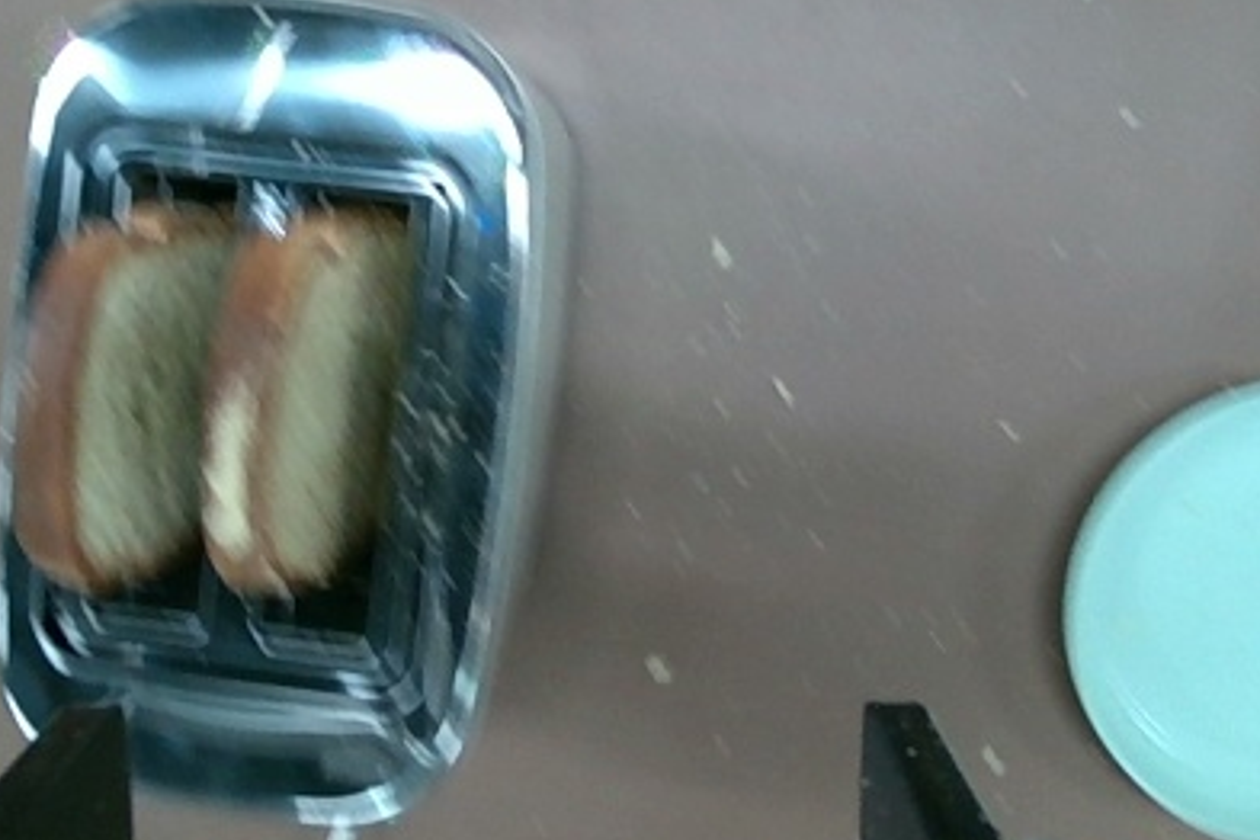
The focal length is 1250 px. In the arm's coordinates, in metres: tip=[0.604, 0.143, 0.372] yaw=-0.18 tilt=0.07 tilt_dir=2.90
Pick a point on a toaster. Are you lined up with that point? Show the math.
Toaster: at (466, 408)
Spot straight below the gripper: (618, 331)
Offset right in the image ≈ -0.036 m
Offset up in the image ≈ 0.004 m
Image right, in the arm's axes = (cos(yaw), sin(yaw)) = (cos(-0.18), sin(-0.18)) = (0.984, -0.179)
Image up, in the arm's axes = (-sin(yaw), cos(yaw)) = (0.179, 0.984)
Move = offset right × image right + offset up × image up = -0.036 × (0.984, -0.179) + 0.004 × (0.179, 0.984) = (-0.035, 0.010) m
New position = tip + move = (0.604, 0.143) + (-0.035, 0.010) = (0.569, 0.153) m
Length of the move = √((-0.035)² + 0.010²) = 0.036 m
Lined up (within 0.02 m)? 0.036 ≥ 0.02, so no
